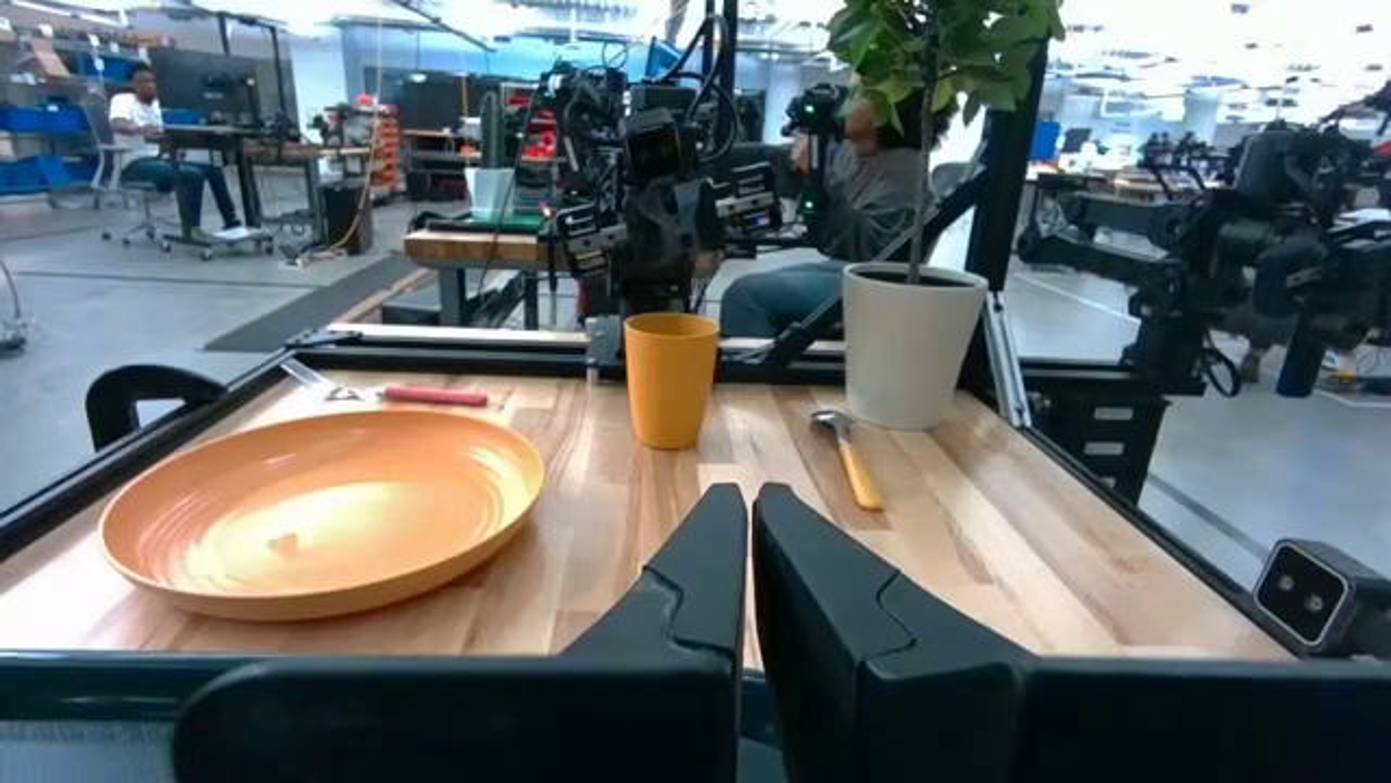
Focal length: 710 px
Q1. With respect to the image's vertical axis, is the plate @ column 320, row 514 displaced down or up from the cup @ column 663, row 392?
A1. Down

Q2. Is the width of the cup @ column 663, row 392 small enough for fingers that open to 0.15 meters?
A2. Yes

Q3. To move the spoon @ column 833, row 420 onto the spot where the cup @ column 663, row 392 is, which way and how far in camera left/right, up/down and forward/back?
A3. 0.155 meters to the left; 0.026 meters up; 0.081 meters back

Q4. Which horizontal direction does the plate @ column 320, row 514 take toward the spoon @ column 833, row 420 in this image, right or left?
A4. Right

